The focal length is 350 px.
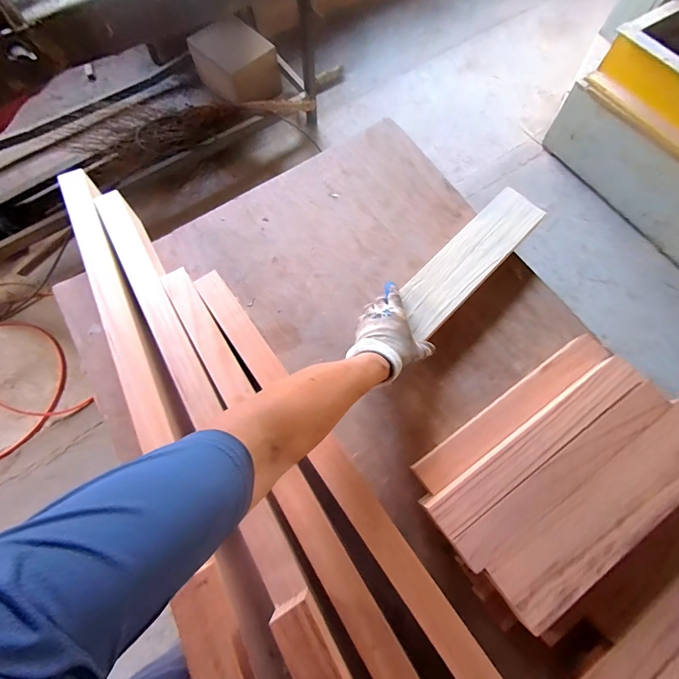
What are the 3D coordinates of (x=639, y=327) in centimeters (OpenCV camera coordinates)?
(122.9, -4.9, 144.2)

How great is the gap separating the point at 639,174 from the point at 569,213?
0.254 m

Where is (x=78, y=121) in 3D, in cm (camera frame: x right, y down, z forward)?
(-139.4, -116.8, 188.4)

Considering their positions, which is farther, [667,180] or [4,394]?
[4,394]

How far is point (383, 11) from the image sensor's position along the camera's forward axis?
6.497 feet

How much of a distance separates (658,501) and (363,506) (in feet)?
1.267

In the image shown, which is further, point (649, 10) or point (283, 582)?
point (649, 10)

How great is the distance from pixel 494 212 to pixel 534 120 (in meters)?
1.402

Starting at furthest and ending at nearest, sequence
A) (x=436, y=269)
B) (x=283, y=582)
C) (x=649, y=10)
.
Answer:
(x=649, y=10) → (x=436, y=269) → (x=283, y=582)

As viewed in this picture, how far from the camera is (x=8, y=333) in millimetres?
1511

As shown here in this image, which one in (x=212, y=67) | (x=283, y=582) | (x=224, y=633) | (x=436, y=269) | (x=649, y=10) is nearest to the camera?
(x=224, y=633)

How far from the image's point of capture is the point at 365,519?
477mm

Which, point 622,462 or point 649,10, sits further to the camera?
point 649,10

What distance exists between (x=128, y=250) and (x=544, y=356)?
0.769 metres

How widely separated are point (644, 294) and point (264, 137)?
180.1 centimetres

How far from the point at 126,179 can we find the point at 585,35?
2269 millimetres

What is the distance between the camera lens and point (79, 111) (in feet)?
6.257

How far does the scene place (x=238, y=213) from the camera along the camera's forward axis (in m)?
0.748

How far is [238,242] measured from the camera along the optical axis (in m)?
0.734

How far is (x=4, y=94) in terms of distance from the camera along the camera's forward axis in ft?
3.671

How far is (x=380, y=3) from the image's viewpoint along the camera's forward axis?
6.507ft

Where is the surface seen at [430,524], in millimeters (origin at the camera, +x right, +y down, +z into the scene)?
(143, 288, 550)

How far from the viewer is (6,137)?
1.881 m
